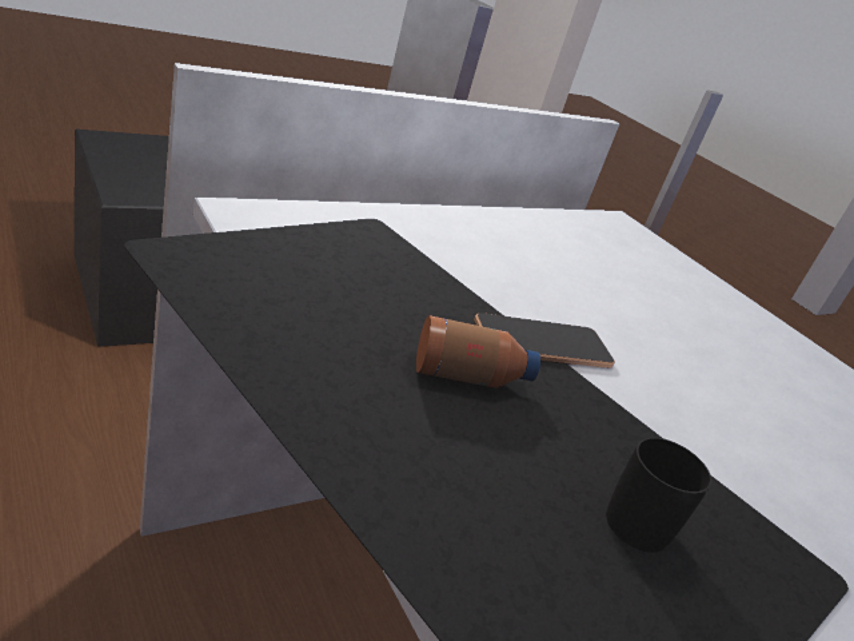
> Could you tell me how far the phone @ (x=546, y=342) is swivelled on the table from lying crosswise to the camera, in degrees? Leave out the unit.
11
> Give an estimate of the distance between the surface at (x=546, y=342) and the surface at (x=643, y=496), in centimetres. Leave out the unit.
28.0
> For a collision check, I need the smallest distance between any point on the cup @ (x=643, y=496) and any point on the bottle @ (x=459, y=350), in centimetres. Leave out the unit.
14.0
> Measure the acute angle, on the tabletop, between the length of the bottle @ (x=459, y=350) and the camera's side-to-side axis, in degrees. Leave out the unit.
2
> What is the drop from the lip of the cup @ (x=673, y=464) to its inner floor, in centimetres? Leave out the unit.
6.3
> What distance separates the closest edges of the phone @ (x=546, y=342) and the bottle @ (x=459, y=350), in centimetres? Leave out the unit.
2.8
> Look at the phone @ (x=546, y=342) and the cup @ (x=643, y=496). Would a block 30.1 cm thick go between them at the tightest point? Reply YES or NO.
NO
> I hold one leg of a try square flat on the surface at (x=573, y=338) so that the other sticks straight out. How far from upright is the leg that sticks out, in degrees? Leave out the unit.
0
